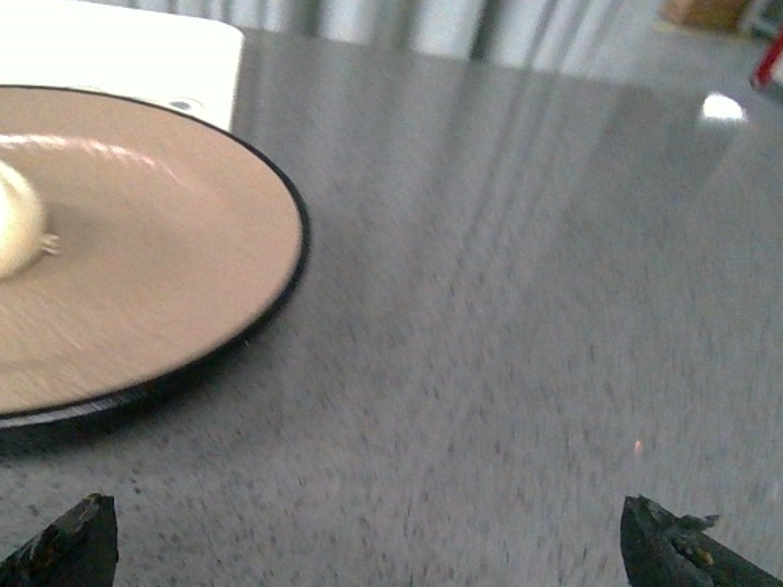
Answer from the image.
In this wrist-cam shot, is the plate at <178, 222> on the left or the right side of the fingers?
left

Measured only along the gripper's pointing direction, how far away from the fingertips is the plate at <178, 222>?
roughly 196 millimeters

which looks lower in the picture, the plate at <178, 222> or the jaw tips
the jaw tips

